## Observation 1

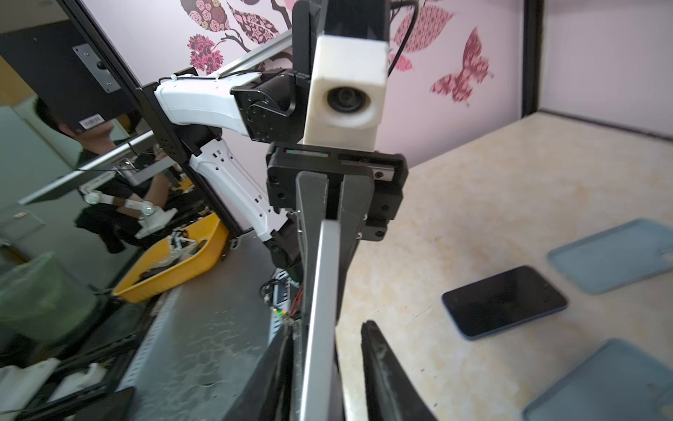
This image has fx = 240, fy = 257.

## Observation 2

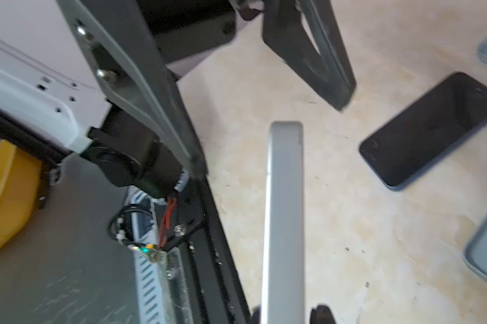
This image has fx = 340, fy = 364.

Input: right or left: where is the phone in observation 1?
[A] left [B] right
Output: B
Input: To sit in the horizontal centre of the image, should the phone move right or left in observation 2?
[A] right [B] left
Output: B
